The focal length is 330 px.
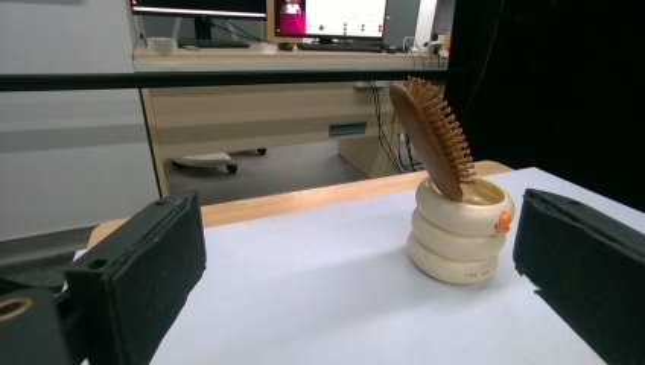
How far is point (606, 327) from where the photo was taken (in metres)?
0.068

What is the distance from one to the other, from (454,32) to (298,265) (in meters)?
1.353

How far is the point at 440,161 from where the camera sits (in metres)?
0.301

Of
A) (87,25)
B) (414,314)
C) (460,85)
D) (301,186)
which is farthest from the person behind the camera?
(301,186)

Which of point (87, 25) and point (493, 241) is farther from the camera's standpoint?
point (87, 25)

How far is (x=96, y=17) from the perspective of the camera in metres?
1.100

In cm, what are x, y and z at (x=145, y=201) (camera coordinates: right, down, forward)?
(-76.4, 8.1, 141.0)

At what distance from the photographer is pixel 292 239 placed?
0.428 m

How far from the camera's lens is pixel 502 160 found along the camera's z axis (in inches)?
63.65

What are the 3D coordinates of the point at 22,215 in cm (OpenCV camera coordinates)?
(-113.9, 12.3, 123.8)

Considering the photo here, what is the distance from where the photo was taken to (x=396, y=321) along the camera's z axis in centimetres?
31.7

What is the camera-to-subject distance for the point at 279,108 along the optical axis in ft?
4.931

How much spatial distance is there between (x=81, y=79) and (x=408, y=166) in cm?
160.1

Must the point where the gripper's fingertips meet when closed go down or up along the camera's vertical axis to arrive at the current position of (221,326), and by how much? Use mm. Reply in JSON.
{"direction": "down", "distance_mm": 125}

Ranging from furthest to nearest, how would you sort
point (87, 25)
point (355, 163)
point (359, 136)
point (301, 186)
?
point (355, 163)
point (301, 186)
point (359, 136)
point (87, 25)

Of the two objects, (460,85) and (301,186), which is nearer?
(460,85)

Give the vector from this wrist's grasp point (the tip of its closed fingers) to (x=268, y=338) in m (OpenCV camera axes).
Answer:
(-0.059, 0.132, 0.180)

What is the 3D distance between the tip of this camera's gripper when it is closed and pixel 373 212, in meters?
0.393

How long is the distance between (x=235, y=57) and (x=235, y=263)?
1134 mm

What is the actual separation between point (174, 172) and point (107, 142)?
2.507ft

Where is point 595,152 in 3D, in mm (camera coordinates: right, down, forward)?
(1040, -114, 1250)

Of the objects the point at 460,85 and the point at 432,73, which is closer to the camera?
the point at 432,73

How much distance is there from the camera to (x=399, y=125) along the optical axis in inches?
70.67

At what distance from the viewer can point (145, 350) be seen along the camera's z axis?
6.5cm

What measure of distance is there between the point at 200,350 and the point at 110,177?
4.193 ft

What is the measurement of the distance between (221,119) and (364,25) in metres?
0.970

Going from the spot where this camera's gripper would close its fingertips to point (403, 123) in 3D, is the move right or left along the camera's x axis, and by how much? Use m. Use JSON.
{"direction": "right", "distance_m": 0.068}
